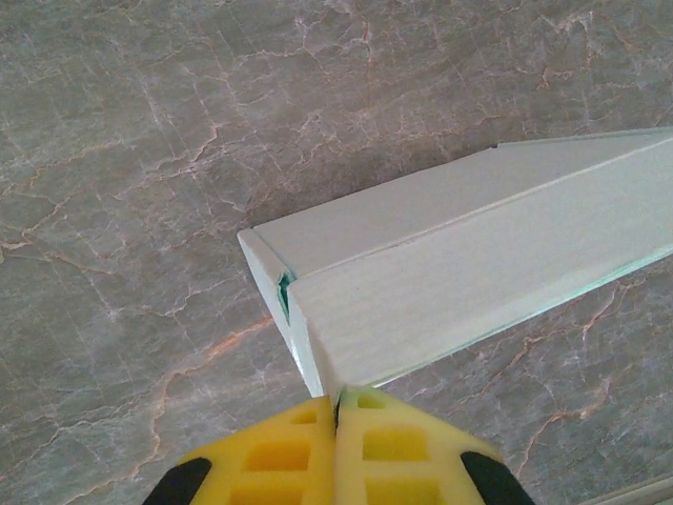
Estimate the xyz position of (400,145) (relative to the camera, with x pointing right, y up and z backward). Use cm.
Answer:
(3.6, 5.7, -21.9)

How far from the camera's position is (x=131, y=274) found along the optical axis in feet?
0.64

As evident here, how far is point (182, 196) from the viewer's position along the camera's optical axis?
19.4cm

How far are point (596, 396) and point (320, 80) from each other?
11.13 inches

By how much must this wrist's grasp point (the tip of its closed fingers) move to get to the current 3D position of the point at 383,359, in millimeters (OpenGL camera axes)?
(11, 10, -2)

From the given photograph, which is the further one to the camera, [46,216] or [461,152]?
[461,152]

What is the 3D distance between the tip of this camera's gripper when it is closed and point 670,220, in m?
0.11

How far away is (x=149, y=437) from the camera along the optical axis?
0.21m

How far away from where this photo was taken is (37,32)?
168mm

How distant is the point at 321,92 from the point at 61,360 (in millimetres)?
178

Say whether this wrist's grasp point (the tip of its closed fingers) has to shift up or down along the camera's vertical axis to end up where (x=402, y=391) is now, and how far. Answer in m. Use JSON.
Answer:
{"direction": "down", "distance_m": 0.048}

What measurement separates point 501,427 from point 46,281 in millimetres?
276

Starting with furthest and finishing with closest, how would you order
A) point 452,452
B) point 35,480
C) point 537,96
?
point 537,96, point 35,480, point 452,452

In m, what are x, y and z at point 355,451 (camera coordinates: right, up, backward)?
(0.004, -0.031, -0.065)

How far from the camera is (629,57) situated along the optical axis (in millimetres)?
249

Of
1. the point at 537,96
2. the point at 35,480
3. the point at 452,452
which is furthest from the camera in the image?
the point at 537,96

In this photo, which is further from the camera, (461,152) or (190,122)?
(461,152)

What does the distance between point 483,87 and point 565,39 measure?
60 mm

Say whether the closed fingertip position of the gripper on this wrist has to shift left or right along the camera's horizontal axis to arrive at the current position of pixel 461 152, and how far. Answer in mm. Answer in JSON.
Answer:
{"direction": "right", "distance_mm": 71}

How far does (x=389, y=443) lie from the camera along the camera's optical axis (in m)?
0.07

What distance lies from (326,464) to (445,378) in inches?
8.25

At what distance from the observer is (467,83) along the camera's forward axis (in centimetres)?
22.3

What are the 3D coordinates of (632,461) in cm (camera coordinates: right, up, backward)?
(23.0, -15.9, -31.3)

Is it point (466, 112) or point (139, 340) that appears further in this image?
point (466, 112)

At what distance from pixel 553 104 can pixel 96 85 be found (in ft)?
0.79

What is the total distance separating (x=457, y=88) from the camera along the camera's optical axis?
0.22 metres

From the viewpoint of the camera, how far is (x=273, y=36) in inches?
7.57
